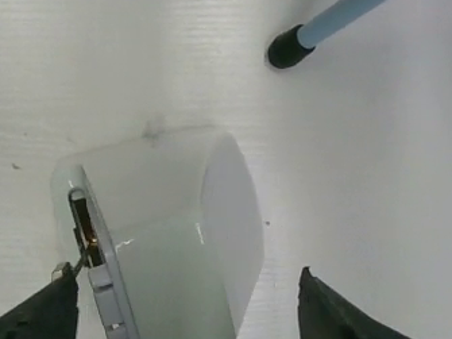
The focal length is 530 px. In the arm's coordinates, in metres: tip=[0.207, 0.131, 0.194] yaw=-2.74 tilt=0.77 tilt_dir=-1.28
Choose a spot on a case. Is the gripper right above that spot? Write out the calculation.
Case: pixel (172, 245)
Spot straight below the gripper: (187, 290)
Offset right in the picture ~ -0.005 m
Offset up in the picture ~ 0.015 m
Picture right, in the arm's axes = (cos(yaw), sin(yaw)) = (cos(-2.74), sin(-2.74)) = (-0.920, -0.391)
Picture up, in the arm's axes = (-sin(yaw), cos(yaw)) = (0.391, -0.920)
Move = offset right * picture right + offset up * picture up = -0.005 * (-0.920, -0.391) + 0.015 * (0.391, -0.920) = (0.010, -0.012) m
Goal = tip + move = (0.207, 0.131) + (0.010, -0.012) = (0.217, 0.119) m
Length of the move = sqrt(0.010**2 + (-0.012)**2) = 0.016 m
Lined up (within 0.02 m)? 0.016 < 0.02, so yes
